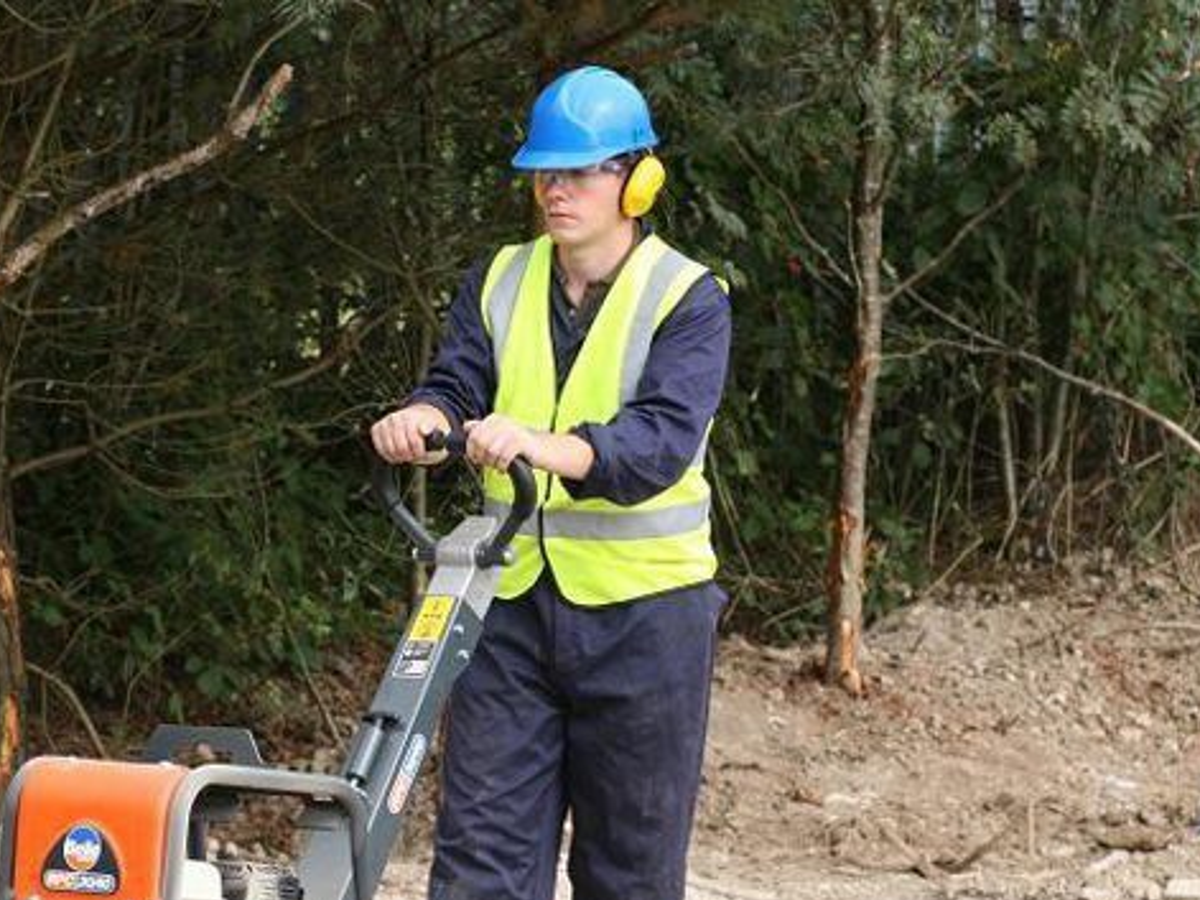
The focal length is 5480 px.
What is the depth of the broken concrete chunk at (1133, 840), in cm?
1999.6
